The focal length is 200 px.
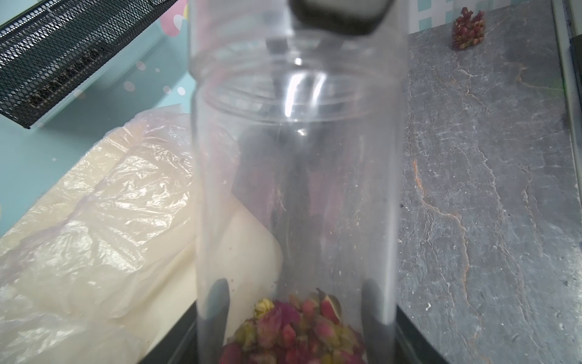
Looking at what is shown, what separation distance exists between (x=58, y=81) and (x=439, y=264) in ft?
1.897

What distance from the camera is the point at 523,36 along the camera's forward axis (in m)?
0.370

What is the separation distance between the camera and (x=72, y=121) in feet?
1.434

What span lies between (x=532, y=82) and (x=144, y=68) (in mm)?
795

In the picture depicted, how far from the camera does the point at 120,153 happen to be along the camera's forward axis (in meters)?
0.290

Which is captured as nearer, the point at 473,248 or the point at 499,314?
the point at 499,314

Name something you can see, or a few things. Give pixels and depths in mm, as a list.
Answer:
- dried flower tea (293, 328): 59 mm

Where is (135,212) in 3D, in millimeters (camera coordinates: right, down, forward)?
(-113, 24, 144)

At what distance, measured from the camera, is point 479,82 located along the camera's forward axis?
1.178 feet

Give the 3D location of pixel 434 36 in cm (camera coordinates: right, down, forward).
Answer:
(33.9, -31.7, 49.1)

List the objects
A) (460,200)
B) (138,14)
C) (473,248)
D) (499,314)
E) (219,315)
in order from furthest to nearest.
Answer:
(138,14)
(460,200)
(473,248)
(499,314)
(219,315)

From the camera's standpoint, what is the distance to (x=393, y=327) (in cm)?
6.6

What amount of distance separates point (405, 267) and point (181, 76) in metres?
0.688

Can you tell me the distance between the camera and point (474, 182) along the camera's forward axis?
0.276m

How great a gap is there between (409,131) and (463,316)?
270 millimetres

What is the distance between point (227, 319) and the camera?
8.8cm

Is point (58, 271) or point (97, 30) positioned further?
point (97, 30)

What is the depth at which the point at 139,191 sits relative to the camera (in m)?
0.149
